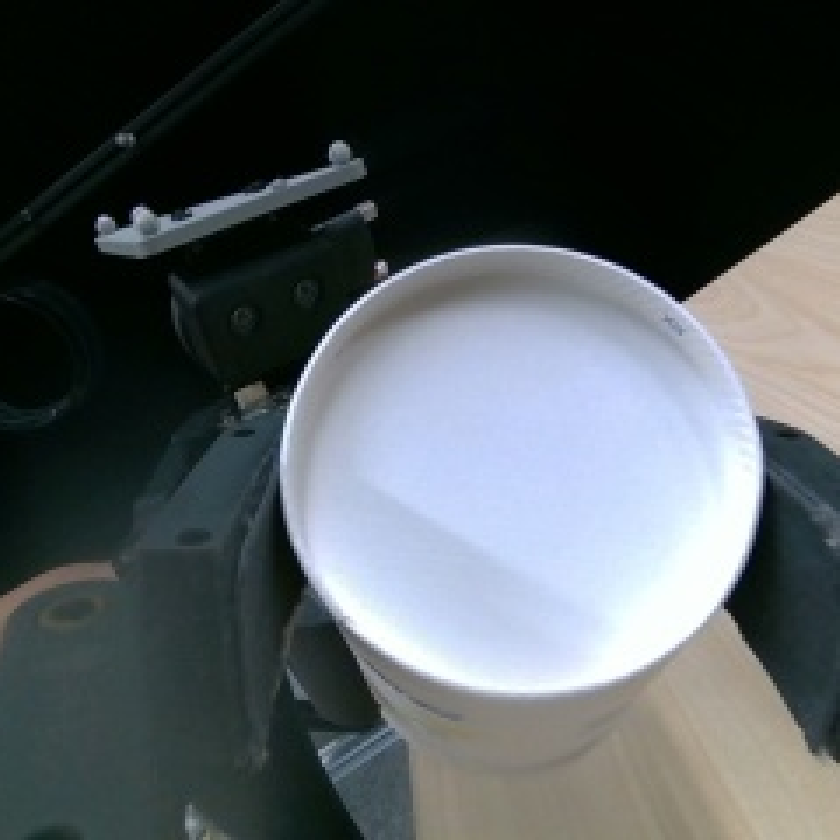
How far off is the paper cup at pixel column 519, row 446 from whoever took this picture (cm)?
8.5 cm
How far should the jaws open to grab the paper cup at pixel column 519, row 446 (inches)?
2.0 in
